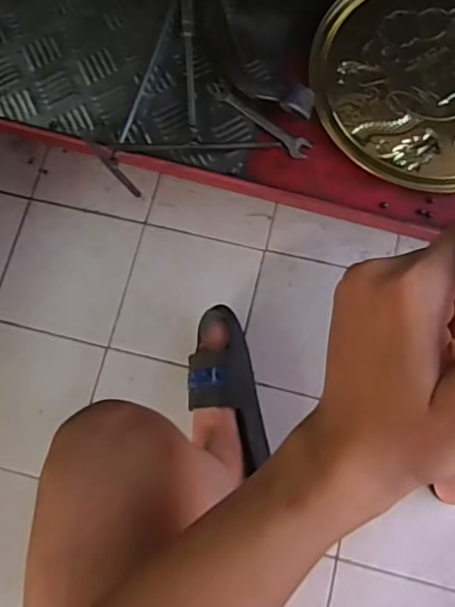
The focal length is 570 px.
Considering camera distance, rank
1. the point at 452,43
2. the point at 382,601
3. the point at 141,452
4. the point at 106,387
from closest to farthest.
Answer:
the point at 141,452, the point at 452,43, the point at 382,601, the point at 106,387

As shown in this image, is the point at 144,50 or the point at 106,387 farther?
the point at 106,387

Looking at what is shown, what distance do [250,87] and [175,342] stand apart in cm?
45.4

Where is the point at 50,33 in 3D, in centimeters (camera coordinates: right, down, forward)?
(-19.9, -30.3, 62.9)

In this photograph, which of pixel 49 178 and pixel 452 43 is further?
pixel 49 178

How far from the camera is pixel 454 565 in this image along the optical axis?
2.638ft

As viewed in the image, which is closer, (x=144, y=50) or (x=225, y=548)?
(x=225, y=548)

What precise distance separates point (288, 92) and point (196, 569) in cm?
42.2

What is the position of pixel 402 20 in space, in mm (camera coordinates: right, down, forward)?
(190, -307, 569)

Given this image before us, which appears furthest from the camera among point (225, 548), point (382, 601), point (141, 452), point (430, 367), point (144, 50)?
point (382, 601)

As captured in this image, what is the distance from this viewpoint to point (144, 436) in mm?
363

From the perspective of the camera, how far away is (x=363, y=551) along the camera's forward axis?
2.720 ft

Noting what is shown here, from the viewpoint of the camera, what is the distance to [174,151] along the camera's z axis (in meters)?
0.59

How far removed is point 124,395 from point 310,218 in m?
0.39

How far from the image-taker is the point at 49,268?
3.119 feet

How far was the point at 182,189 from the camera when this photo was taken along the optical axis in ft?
3.05

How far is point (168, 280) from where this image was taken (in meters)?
0.92

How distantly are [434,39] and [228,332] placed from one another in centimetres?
45.7

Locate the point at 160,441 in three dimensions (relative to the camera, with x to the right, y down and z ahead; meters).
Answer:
(-0.038, 0.080, 0.365)

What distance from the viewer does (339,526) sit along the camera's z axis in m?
0.26

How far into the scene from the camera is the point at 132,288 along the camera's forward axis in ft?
3.04

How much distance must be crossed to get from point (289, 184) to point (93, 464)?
1.091 feet

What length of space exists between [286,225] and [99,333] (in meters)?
0.33
